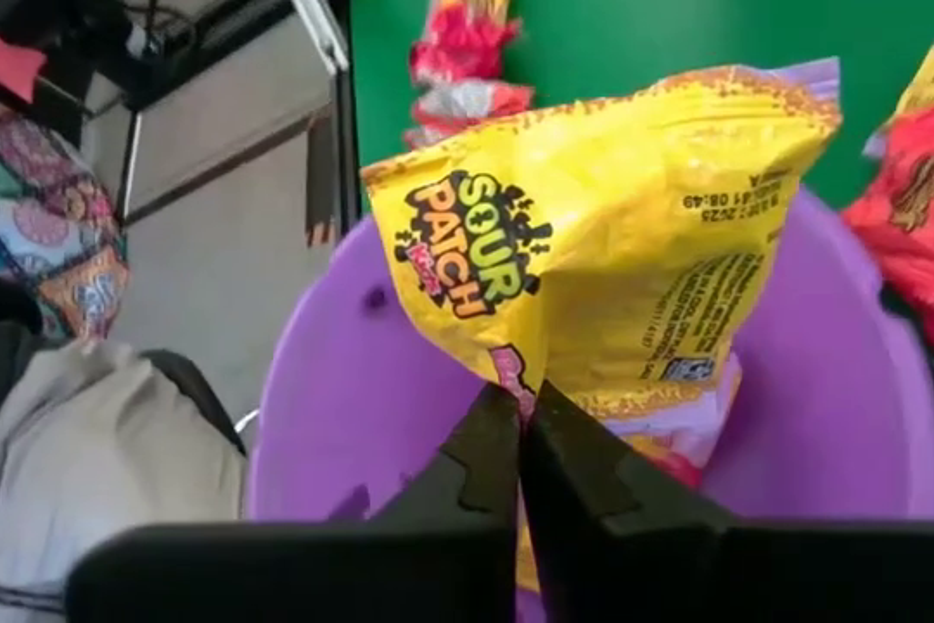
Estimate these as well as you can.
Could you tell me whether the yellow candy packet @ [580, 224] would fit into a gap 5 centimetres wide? no
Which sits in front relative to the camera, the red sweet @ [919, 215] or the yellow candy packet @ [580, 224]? the yellow candy packet
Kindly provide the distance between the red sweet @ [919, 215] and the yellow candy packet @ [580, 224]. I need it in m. 0.201 metres
